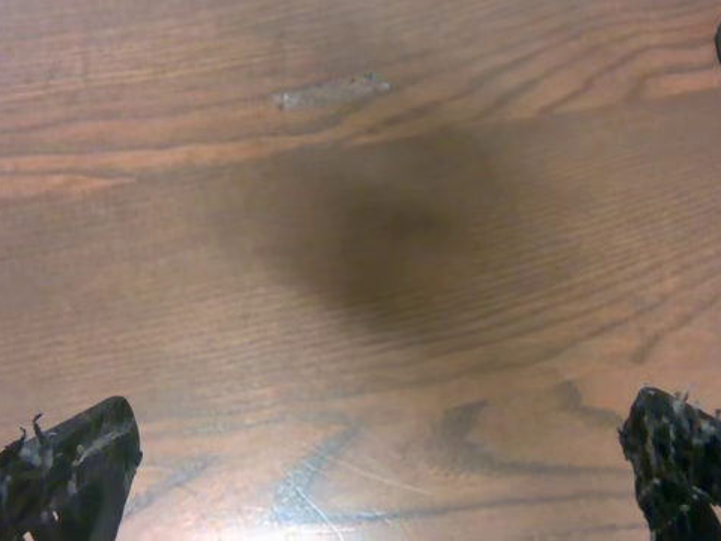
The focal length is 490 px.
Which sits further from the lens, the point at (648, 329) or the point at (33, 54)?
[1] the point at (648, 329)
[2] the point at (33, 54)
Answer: 2
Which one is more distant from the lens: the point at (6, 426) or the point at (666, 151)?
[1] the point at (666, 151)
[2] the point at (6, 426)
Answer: 1
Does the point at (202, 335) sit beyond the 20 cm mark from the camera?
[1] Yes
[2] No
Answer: 1
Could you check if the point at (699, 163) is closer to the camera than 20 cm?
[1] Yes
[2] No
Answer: 2
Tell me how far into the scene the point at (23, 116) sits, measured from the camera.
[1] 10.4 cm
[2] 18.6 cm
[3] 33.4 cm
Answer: 3
